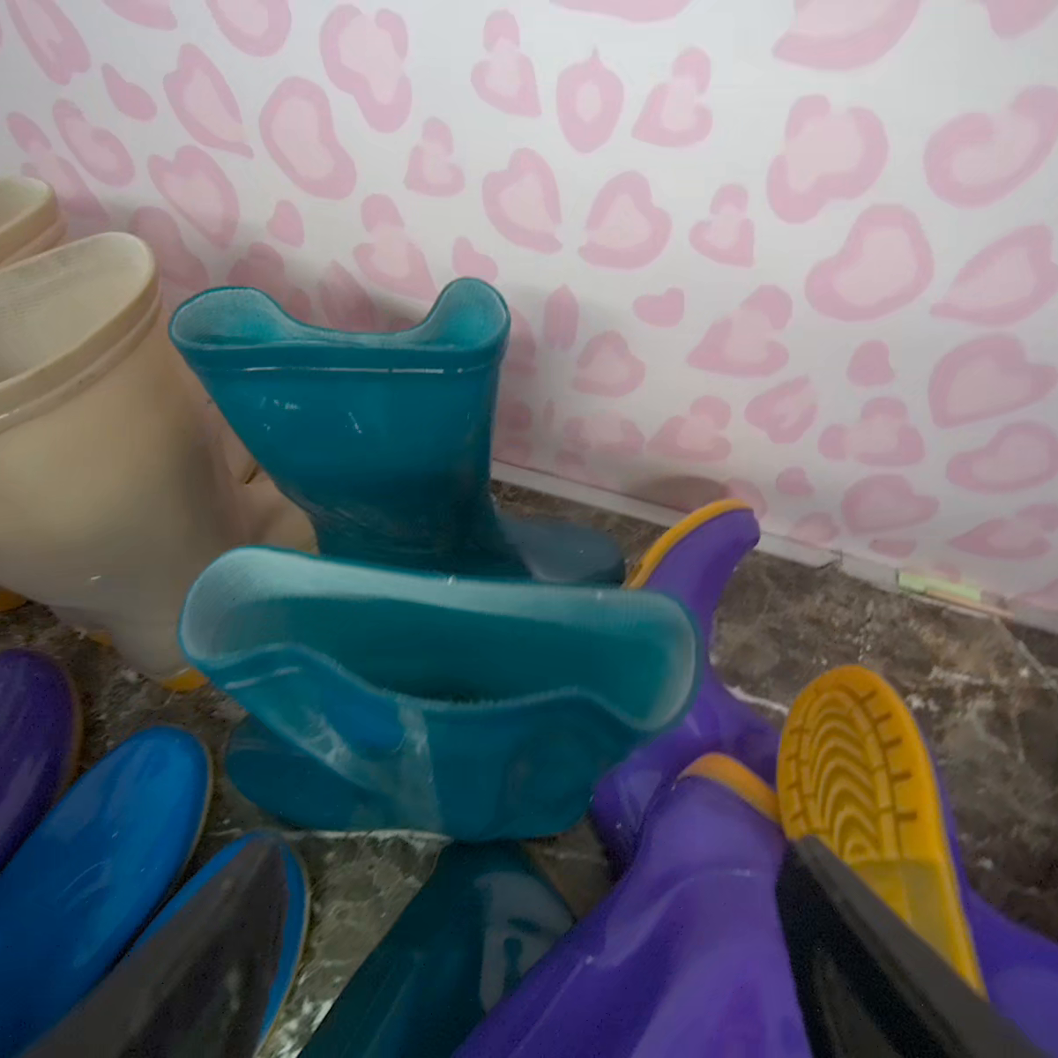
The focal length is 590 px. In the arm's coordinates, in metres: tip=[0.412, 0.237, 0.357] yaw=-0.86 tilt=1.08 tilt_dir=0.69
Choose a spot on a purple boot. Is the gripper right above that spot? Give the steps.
Purple boot: at (690, 560)
Spot straight below the gripper: (505, 948)
Offset right in the image ≈ 0.131 m
Offset up in the image ≈ 0.227 m
Image right, in the arm's axes = (cos(yaw), sin(yaw)) = (cos(-0.86), sin(-0.86)) = (0.652, -0.758)
Image up, in the arm's axes = (-sin(yaw), cos(yaw)) = (0.758, 0.652)
Move = offset right × image right + offset up × image up = 0.131 × (0.652, -0.758) + 0.227 × (0.758, 0.652) = (0.257, 0.049) m
Target = tip + move = (0.412, 0.237) + (0.257, 0.049) = (0.669, 0.286) m
Length of the move = √(0.257² + 0.049²) = 0.262 m
Lined up (within 0.02 m)? 0.262 ≥ 0.02, so no
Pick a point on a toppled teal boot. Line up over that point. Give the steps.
Toppled teal boot: at (443, 755)
Spot straight below the gripper: (505, 948)
Offset right in the image ≈ -0.025 m
Offset up in the image ≈ 0.046 m
Image right, in the arm's axes = (cos(yaw), sin(yaw)) = (cos(-0.86), sin(-0.86)) = (0.652, -0.758)
Image up, in the arm's axes = (-sin(yaw), cos(yaw)) = (0.758, 0.652)
Move = offset right × image right + offset up × image up = -0.025 × (0.652, -0.758) + 0.046 × (0.758, 0.652) = (0.019, 0.049) m
Target = tip + move = (0.412, 0.237) + (0.019, 0.049) = (0.431, 0.286) m
Length of the move = √(0.019² + 0.049²) = 0.053 m
Already lined up (within 0.02 m)? 0.053 ≥ 0.02, so no
